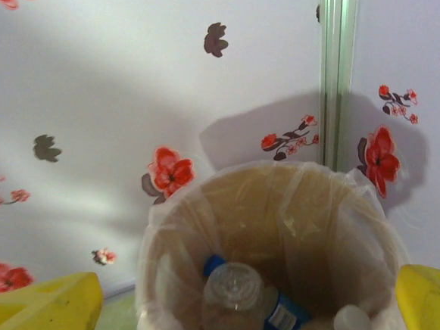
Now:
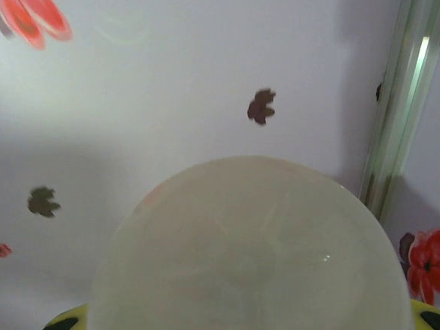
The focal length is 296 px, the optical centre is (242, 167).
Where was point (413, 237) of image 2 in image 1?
[365, 140]
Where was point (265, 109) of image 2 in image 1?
[219, 42]
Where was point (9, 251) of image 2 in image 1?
[28, 195]
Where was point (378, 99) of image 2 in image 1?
[319, 20]
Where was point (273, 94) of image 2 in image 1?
[224, 27]
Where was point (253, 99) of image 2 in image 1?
[207, 34]
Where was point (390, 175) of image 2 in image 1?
[341, 90]
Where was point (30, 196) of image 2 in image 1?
[35, 144]
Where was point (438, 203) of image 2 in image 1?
[377, 103]
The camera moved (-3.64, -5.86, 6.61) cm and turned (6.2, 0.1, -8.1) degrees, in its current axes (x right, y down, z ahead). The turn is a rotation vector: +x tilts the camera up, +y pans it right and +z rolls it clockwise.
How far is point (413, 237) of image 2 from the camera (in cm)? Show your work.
Same point in image 1: (365, 140)
Lens distortion: small
Corrected for the turn = (365, 140) rotated by (-6.2, -0.1, 8.1) degrees = (365, 190)
Parallax in x = 365 - 413 = -48 px
Pixels from centre = 365 - 242 = 123 px
Depth = (focal length * move right - pixels from centre * move ahead) / parallax = (296 * (-3.64) - 123 * 6.61) / (-48) = (-1077.44 - 813.03) / (-48) = -1890.47 / (-48) = 39.4 cm
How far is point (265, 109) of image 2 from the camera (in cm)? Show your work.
Same point in image 1: (219, 42)
Lens distortion: small
Corrected for the turn = (219, 42) rotated by (-6.2, -0.1, 8.1) degrees = (234, 76)
Parallax in y = 76 - 109 = -33 px
Pixels from centre = 76 - 167 = -91 px
Depth = (focal length * move down - pixels from centre * move ahead) / parallax = (296 * (-5.86) - (-91) * 6.61) / (-33) = (-1734.56 - (-601.51)) / (-33) = -1133.05 / (-33) = 34.3 cm
